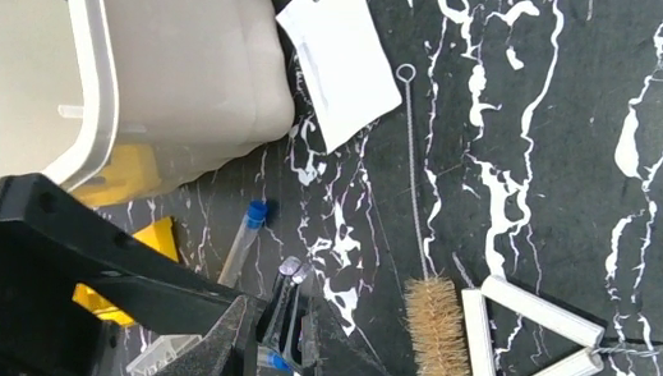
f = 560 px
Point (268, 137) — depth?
approximately 34.3 cm

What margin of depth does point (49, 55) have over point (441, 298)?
approximately 15.4 cm

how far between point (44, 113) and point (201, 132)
approximately 18.7 cm

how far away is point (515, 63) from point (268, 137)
approximately 14.9 cm

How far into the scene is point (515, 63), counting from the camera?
approximately 26.1 cm

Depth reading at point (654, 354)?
approximately 22.2 cm

